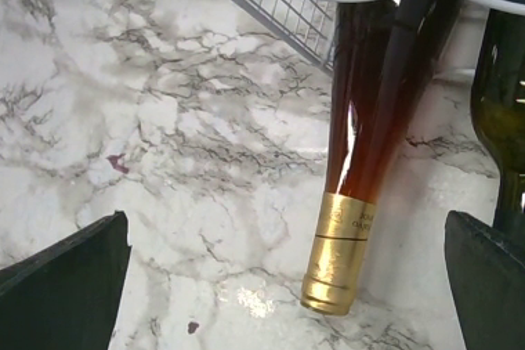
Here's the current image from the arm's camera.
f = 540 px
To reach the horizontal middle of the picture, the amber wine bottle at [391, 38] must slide left.
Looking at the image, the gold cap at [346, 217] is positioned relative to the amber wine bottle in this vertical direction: down.
